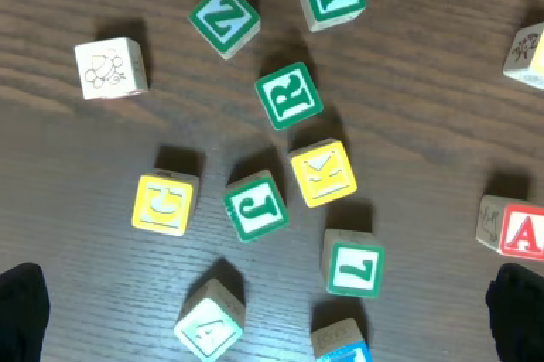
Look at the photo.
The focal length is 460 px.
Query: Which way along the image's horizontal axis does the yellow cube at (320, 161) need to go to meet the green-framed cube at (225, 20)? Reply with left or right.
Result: left
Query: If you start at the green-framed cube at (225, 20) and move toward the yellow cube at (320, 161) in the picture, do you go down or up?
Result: down
